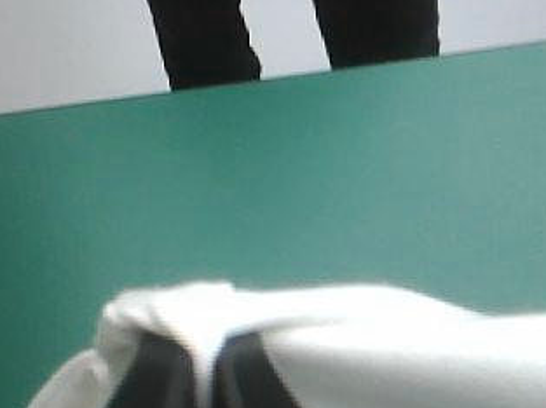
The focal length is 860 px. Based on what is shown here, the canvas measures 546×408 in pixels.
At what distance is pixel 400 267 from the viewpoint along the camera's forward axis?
576 millimetres

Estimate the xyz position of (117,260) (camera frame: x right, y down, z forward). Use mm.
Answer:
(-102, 38, 565)

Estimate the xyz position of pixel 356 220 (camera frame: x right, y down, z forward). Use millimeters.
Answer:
(57, 11, 595)

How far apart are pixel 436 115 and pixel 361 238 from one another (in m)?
0.128

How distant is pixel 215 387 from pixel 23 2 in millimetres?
2147

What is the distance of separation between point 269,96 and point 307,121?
0.037 meters

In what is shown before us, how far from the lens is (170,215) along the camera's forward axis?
58.9 centimetres

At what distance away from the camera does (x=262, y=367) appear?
0.341 ft

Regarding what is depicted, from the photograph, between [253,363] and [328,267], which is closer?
[253,363]

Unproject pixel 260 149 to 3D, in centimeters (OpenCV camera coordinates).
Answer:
(-0.9, -4.0, 62.7)

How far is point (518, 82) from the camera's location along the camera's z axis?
681 millimetres

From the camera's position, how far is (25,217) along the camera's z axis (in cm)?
58.0

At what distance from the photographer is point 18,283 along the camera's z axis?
55.0cm

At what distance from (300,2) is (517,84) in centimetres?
136.2

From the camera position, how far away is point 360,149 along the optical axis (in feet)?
2.075

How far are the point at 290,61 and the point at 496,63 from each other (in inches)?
47.11

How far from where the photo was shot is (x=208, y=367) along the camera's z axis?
0.346 feet

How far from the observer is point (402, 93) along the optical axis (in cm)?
66.7

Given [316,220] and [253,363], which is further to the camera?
[316,220]

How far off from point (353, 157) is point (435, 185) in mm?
60
